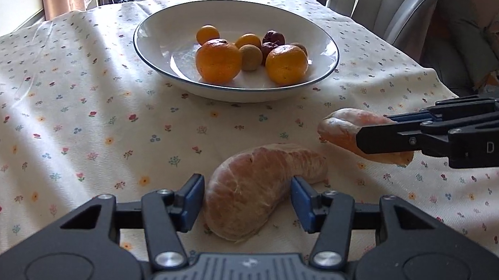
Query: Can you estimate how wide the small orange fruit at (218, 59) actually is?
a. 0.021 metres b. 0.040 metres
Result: b.
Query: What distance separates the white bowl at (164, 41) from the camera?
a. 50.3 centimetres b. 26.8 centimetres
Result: b.
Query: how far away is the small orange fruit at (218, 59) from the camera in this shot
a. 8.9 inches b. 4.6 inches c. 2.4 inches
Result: a.
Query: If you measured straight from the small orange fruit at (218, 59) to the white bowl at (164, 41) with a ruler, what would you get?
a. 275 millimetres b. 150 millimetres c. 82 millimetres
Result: c.
